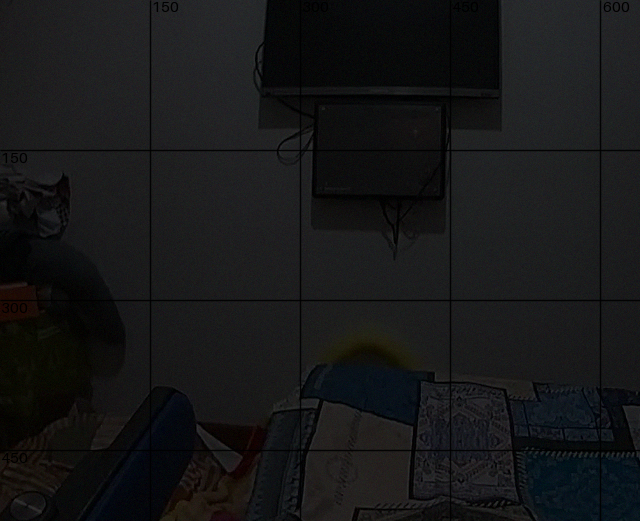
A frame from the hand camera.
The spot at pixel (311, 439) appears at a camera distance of 0.82 m.
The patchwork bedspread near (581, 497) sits 0.70 m from the camera.
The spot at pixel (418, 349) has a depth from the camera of 1.68 m.
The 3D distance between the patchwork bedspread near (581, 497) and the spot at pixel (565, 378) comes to 1.01 m.
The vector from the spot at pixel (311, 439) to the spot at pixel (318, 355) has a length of 0.92 m.
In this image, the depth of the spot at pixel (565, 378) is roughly 1.62 m.
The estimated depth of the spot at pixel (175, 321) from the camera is 1.80 m.
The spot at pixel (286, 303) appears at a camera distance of 1.73 m.
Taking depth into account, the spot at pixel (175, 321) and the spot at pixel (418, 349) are 0.83 m apart.
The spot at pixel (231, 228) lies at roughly 1.74 m from the camera.
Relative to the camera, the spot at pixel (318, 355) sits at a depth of 1.74 m.
